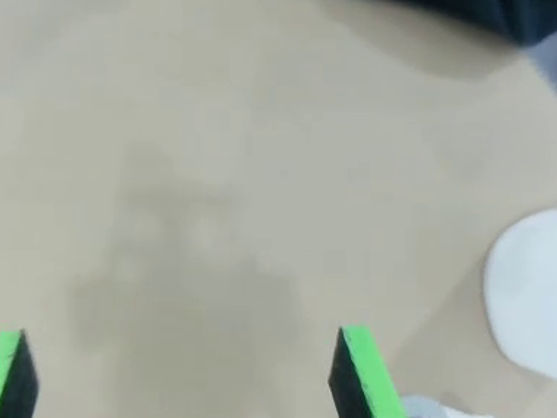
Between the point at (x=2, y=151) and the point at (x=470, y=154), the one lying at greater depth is the point at (x=470, y=154).
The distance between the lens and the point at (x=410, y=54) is 425 mm.
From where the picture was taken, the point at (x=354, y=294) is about 408 mm away.
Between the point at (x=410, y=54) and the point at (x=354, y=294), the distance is 202 mm.
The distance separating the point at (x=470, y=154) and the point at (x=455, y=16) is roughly 117 mm.
